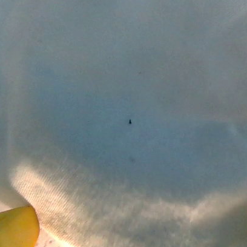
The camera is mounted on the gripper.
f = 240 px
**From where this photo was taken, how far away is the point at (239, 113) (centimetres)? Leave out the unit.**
9.4

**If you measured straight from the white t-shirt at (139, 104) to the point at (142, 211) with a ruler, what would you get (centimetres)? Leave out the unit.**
4.2

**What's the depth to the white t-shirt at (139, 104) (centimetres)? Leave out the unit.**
9.8

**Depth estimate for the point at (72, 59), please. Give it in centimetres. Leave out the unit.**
10.2

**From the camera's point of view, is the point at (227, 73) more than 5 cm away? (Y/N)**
Y.

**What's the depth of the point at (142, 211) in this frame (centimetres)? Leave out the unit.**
8.7

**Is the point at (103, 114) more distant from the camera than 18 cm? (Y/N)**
N.

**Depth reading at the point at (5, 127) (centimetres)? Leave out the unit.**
10.5

